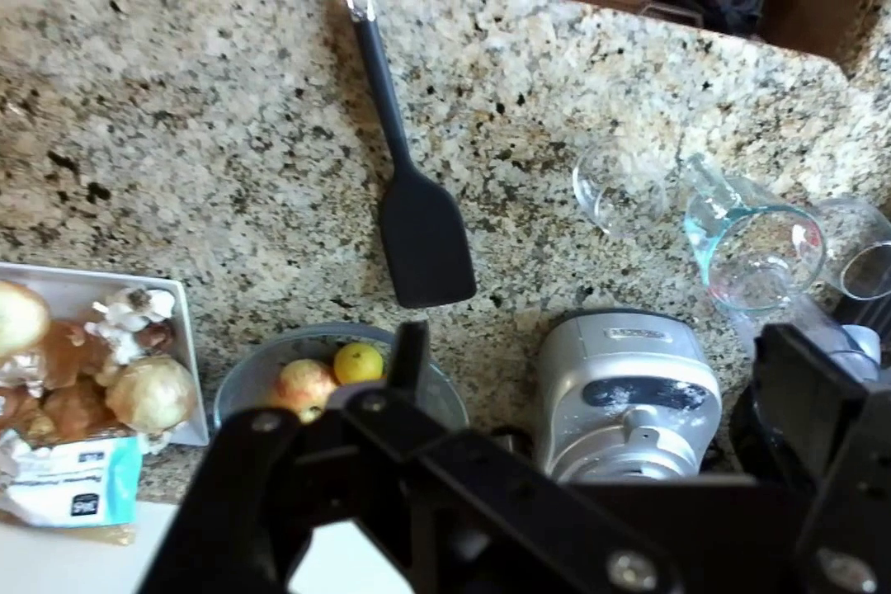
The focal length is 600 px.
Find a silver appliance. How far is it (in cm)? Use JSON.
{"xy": [628, 382], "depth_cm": 64.8}
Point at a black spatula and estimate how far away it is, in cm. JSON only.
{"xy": [422, 225], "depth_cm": 66.4}
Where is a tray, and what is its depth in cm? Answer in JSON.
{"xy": [70, 289], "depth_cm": 69.1}
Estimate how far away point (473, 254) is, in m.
0.703
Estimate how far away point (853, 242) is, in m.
0.664
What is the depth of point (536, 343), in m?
0.781
